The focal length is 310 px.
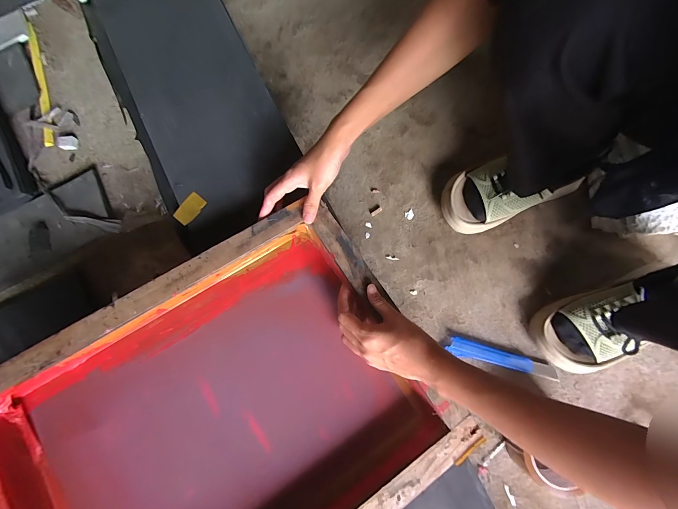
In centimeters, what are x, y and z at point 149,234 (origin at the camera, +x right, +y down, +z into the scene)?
(-30.0, -3.1, 49.8)

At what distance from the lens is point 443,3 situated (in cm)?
29.3

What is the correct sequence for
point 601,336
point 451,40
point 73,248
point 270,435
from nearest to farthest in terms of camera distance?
point 451,40
point 270,435
point 601,336
point 73,248

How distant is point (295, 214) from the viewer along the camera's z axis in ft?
1.346

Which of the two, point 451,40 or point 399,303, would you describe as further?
point 399,303

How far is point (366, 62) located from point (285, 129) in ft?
0.869

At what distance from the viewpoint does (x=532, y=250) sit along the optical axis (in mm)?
517

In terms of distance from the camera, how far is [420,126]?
1.837ft

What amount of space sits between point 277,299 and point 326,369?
0.360ft

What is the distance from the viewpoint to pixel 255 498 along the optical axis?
35.3 cm

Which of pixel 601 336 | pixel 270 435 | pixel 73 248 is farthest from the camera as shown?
pixel 73 248

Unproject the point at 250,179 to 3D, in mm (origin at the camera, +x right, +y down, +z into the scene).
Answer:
(-132, -111, 468)

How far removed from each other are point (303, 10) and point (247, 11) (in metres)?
0.111

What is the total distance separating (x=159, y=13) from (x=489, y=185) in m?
0.608

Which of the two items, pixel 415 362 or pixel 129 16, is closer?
pixel 415 362

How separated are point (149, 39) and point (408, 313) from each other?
60.7 cm

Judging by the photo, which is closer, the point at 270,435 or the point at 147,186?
the point at 270,435

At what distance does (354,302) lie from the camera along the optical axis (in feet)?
1.347

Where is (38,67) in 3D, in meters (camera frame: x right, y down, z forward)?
(-0.558, -0.347, 0.585)

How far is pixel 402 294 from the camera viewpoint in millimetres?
503

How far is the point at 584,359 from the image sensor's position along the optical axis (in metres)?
0.444

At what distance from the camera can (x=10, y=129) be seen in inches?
21.50

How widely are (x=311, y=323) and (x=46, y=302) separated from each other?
1.410 feet
